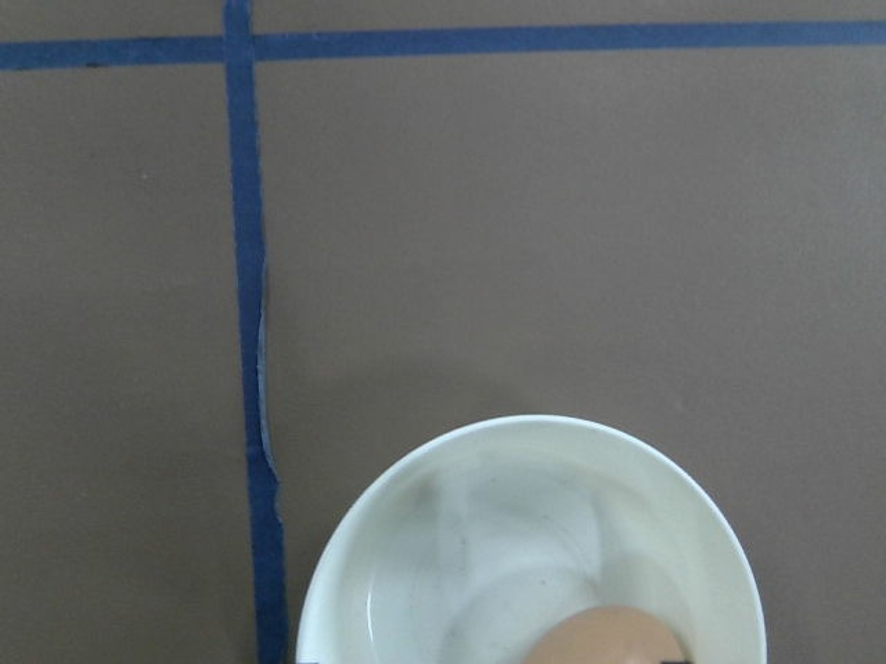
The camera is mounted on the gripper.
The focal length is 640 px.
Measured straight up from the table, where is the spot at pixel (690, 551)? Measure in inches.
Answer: 0.8 inches
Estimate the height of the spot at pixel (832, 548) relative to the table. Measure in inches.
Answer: 0.0 inches
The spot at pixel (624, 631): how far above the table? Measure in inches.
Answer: 0.7 inches
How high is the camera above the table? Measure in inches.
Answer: 8.4 inches
